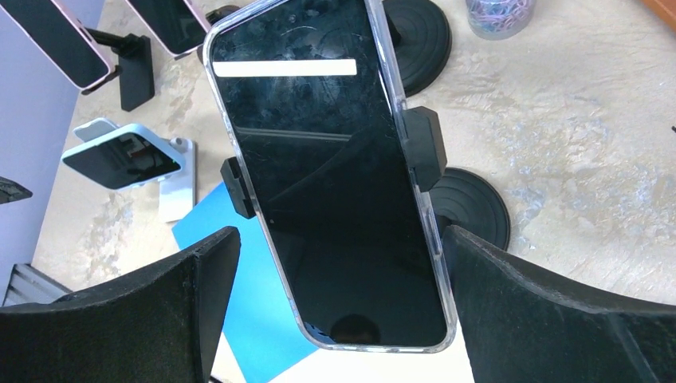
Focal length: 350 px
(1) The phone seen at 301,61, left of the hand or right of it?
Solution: Left.
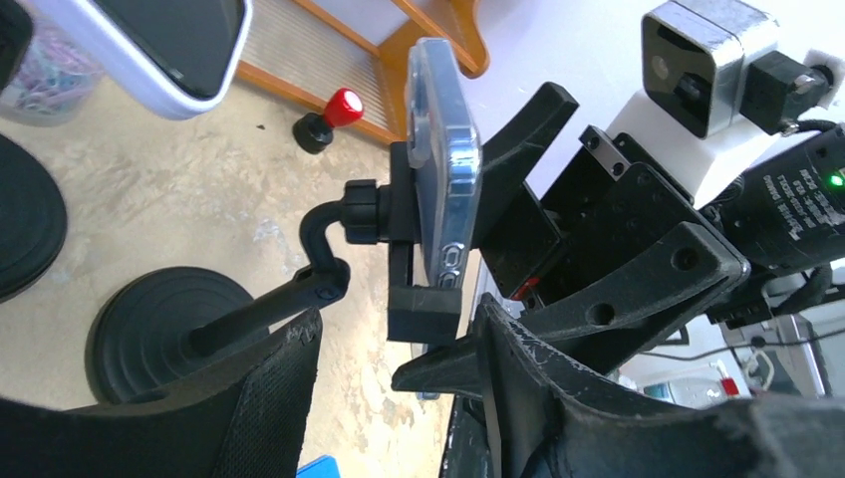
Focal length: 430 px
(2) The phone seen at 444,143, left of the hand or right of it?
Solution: Right.
